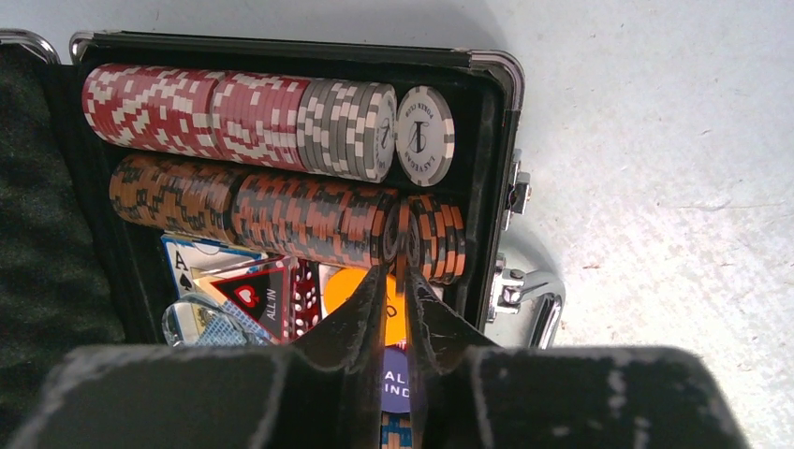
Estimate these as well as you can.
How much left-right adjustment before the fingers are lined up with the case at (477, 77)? Right by 2.9 cm
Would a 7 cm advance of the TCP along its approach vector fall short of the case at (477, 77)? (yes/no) No
